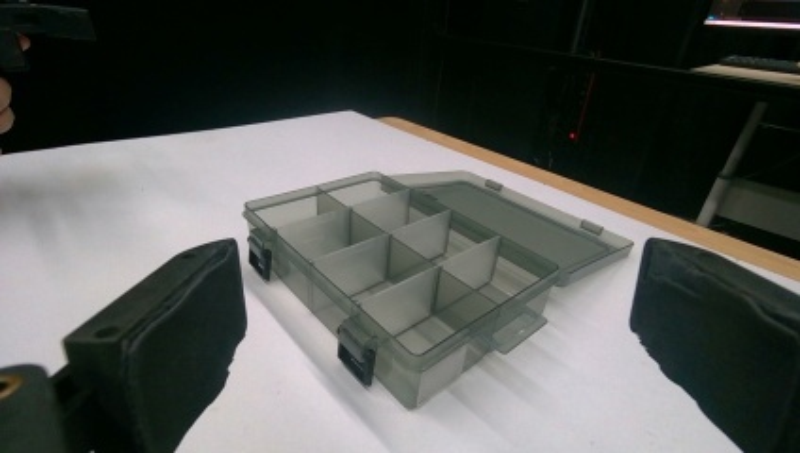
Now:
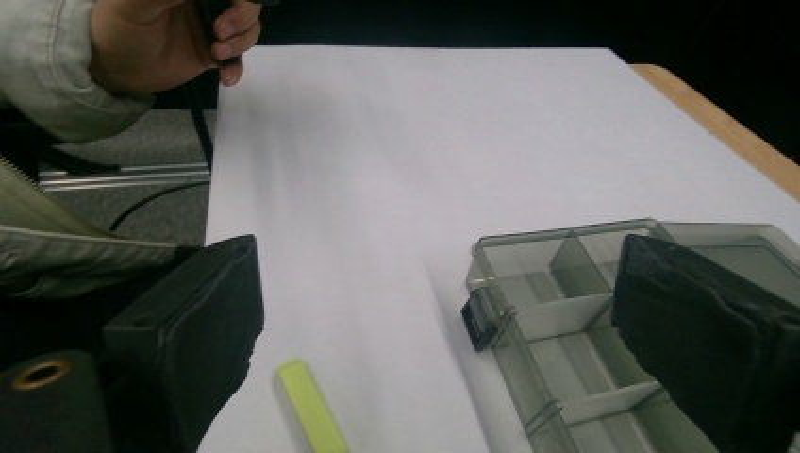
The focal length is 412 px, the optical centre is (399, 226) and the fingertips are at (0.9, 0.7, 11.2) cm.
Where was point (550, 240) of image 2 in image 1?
[305, 198]
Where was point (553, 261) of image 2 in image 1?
[317, 213]
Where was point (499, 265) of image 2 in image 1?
[272, 221]
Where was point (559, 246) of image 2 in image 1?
[315, 201]
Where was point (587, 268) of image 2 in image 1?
[345, 212]
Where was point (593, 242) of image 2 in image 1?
[342, 194]
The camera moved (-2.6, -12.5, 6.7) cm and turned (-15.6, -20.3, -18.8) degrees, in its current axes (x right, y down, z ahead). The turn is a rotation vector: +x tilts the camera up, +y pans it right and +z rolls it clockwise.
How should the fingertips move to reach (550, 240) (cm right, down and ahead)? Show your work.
In image 1: (305, 198)
Lens distortion: small
Corrected for the turn = (305, 198) rotated by (15.6, 20.3, 18.8) degrees = (484, 76)
Shift in y = 76 - 240 = -164 px
Pixels from centre = 76 - 226 = -150 px
Depth = (focal length * move down - pixels from centre * move ahead) / shift = (412 * (-12.5) - (-150) * 6.7) / (-164) = (-5150 - (-1005)) / (-164) = -4145 / (-164) = 25.3 cm
Right of the camera = (x - centre x) * depth / focal length = (550 - 399) * 25.3 / 412 = 9.3 cm
Down from the camera = (y - centre y) * depth / focal length = (240 - 226) * 25.3 / 412 = 0.9 cm
From the fingertips = (right, down, depth) - fingertips = (9.3, 0.9, 25.3) - (0.9, 0.7, 11.2) = (8.4, 0.2, 14.1) cm
Between the fingers? no
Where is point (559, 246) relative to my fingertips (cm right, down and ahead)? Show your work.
In image 1: (315, 201)
Lens distortion: small
Corrected for the turn = (315, 201) rotated by (15.6, 20.3, 18.8) degrees = (493, 82)
Shift in y = 82 - 246 = -164 px
Pixels from centre = 82 - 226 = -144 px
Depth = (focal length * move down - pixels from centre * move ahead) / shift = (412 * (-12.5) - (-144) * 6.7) / (-164) = (-5150 - (-964.8)) / (-164) = -4185.2 / (-164) = 25.5 cm
Right of the camera = (x - centre x) * depth / focal length = (559 - 399) * 25.5 / 412 = 9.9 cm
Down from the camera = (y - centre y) * depth / focal length = (246 - 226) * 25.5 / 412 = 1.2 cm
From the fingertips = (right, down, depth) - fingertips = (9.9, 1.2, 25.5) - (0.9, 0.7, 11.2) = (9.0, 0.5, 14.3) cm
Between the fingers? no
